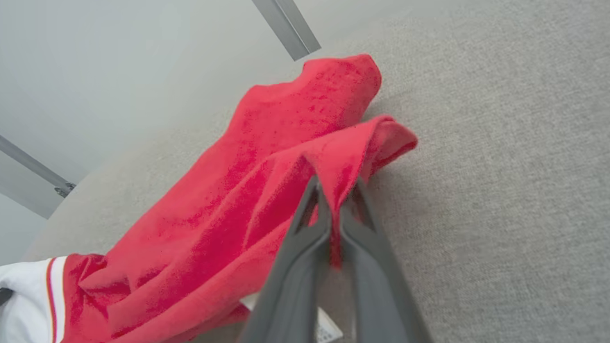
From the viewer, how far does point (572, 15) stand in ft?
0.702

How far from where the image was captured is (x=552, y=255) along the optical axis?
0.464 feet

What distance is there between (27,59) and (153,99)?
0.329m

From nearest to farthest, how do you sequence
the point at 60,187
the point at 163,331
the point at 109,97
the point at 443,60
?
the point at 163,331 → the point at 443,60 → the point at 109,97 → the point at 60,187

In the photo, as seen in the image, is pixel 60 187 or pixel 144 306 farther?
pixel 60 187

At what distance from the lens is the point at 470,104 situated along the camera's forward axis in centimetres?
21.4

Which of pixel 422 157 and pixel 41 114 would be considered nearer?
pixel 422 157

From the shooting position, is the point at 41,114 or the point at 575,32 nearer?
the point at 575,32

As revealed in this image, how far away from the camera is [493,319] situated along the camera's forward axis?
0.142 meters

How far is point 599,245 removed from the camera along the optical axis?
13.4 centimetres

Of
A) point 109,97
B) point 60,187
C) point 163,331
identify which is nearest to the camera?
point 163,331

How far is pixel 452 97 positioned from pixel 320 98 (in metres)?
0.094

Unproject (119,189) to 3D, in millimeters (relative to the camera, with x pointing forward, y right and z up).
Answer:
(469, -246, -25)

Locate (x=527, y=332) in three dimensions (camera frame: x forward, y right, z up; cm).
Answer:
(13.3, 8.9, -6.4)

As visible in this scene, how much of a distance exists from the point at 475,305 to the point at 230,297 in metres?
0.113

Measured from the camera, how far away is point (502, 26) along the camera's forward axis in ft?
0.807

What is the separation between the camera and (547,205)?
0.504 feet

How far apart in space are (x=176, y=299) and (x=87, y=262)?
0.122 m

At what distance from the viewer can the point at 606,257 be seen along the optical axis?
5.14 inches

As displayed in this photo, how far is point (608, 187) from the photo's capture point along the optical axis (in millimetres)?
143

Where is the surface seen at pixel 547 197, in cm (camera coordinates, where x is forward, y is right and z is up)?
(15.5, 11.5, -1.3)

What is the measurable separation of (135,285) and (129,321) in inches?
0.83

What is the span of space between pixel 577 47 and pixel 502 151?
0.293 feet
